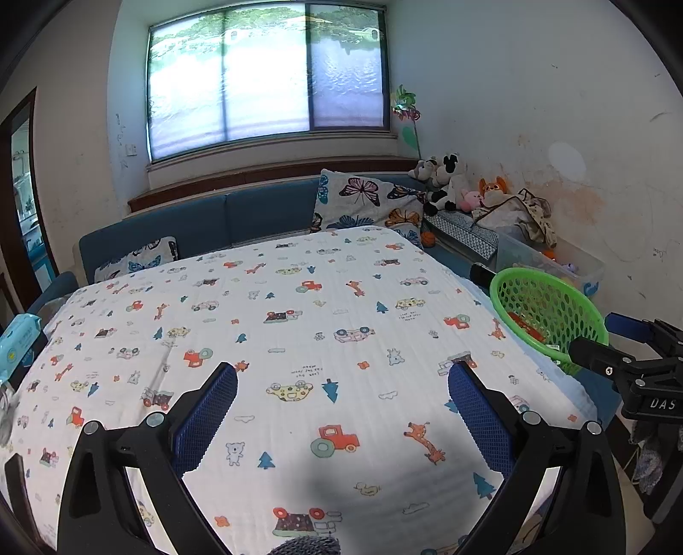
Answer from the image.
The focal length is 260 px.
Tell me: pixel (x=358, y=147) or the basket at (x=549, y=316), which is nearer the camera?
basket at (x=549, y=316)
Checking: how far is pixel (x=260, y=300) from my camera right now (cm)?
42.8
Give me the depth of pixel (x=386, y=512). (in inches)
6.1
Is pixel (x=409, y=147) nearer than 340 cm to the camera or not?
Yes
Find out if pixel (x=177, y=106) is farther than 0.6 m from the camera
Yes
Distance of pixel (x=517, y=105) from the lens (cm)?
79.4
